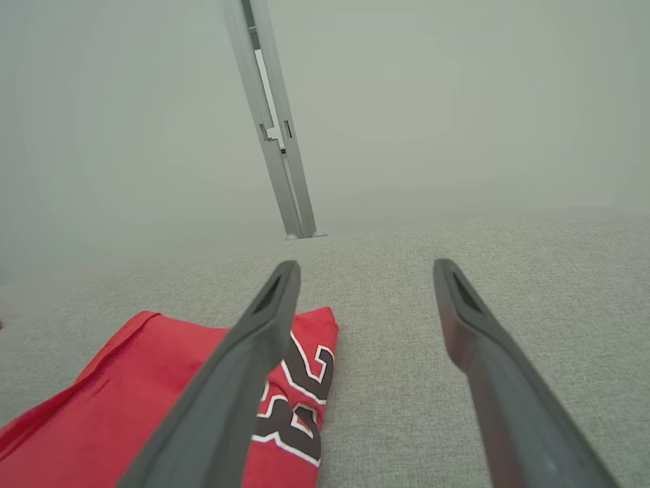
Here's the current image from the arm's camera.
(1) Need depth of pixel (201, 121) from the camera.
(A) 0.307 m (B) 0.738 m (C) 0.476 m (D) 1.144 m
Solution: (B) 0.738 m
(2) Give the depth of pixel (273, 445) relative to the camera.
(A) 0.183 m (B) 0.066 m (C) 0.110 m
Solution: (A) 0.183 m
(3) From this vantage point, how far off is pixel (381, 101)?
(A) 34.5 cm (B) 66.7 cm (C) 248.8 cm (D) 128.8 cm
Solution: (B) 66.7 cm
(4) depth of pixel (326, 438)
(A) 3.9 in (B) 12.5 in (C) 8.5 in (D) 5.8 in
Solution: (C) 8.5 in
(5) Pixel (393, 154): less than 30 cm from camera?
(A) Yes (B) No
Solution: (B) No
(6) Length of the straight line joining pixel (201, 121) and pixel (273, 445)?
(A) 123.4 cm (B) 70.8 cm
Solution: (B) 70.8 cm
